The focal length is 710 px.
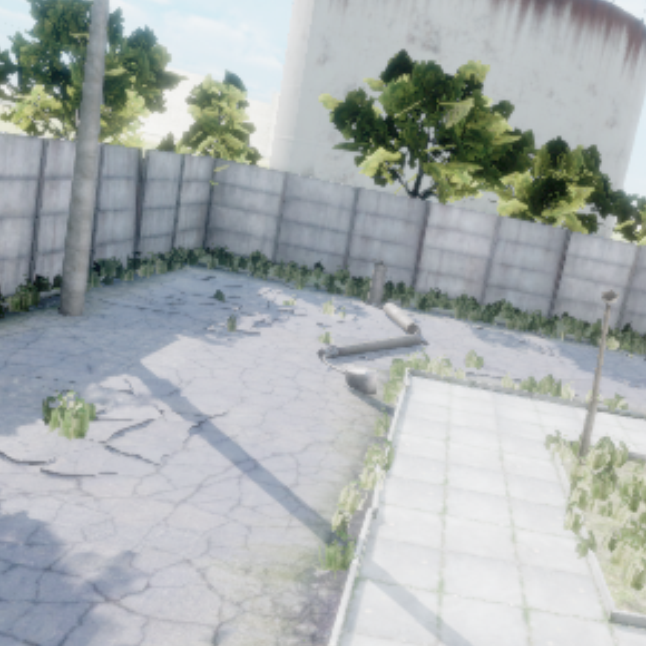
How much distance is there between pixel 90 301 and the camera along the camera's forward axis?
19.2 metres

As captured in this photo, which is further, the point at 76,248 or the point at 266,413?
the point at 76,248

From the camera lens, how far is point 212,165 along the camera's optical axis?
2976 cm

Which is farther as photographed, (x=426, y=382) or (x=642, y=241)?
(x=642, y=241)

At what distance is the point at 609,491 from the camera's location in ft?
37.5

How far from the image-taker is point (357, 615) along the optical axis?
757cm

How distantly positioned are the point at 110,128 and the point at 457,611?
2345cm

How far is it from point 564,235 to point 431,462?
18.7 meters

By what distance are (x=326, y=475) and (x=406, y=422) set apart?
3213 mm

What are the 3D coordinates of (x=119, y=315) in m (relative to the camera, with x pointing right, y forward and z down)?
(-4.63, 18.36, -0.18)

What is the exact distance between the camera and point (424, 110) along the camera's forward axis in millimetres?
28318

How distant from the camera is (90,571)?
7.96 metres

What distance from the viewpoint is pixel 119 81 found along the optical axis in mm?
25625

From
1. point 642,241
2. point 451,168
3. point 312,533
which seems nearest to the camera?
point 312,533

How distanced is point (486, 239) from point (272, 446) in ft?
62.4

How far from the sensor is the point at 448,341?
21129 mm

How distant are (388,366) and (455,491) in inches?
265

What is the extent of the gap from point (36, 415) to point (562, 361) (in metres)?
14.5

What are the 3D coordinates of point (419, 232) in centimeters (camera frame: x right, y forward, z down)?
(410, 2874, -365)

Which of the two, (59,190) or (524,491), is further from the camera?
(59,190)

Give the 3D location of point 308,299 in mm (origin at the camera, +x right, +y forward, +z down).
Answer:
(-268, 24036, -759)

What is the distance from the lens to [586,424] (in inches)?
483

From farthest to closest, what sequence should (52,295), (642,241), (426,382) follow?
(642,241), (52,295), (426,382)
